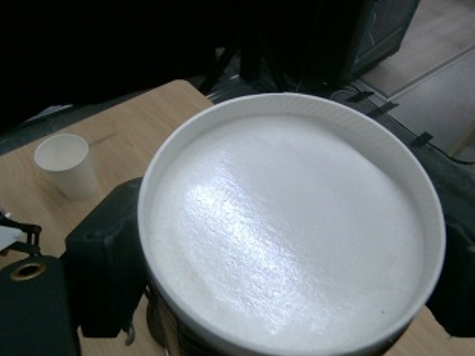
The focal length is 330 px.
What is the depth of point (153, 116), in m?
0.674
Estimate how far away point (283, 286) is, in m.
0.072
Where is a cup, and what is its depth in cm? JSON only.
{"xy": [63, 158], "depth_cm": 51.3}
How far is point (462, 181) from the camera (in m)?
1.437
